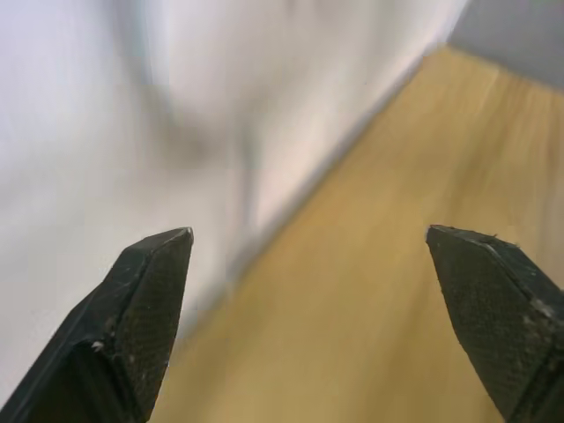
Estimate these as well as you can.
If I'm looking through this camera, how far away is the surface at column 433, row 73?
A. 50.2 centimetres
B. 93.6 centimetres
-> A
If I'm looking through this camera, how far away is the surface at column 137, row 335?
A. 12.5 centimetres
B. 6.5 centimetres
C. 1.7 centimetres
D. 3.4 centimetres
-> B
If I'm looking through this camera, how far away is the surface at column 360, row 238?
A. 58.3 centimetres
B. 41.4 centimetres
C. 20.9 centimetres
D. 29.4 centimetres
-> D
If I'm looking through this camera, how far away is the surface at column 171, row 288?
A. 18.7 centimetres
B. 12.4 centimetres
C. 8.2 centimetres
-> C
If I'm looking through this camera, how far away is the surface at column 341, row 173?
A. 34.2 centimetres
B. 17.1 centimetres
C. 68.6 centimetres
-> A
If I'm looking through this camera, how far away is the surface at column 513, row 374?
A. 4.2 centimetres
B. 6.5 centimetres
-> B
